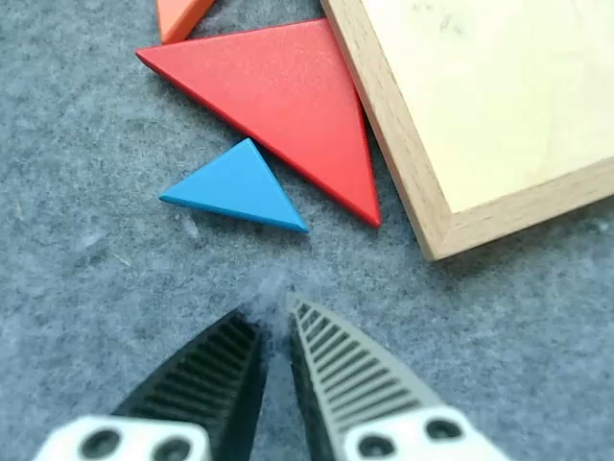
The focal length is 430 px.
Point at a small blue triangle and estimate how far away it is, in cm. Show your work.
Location: (239, 188)
Opposite edges: (232, 216), (249, 139)
Span in the image = √((249 - 232)² + (216 - 139)²) = 79 px
Physical span ≈ 2.4 cm
Distance = focal length × physical span / span in the image = 430 × 2.4 / 79 = 13.1 cm
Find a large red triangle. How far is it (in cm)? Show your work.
Location: (288, 96)
Opposite edges: (256, 140), (332, 33)
Span in the image = √((332 - 256)² + (140 - 33)²) = 131 px
Physical span ≈ 4.1 cm
Distance = focal length × physical span / span in the image = 430 × 4.1 / 131 = 13.5 cm
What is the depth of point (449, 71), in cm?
13.6
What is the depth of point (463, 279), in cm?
13.1
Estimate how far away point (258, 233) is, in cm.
13.9
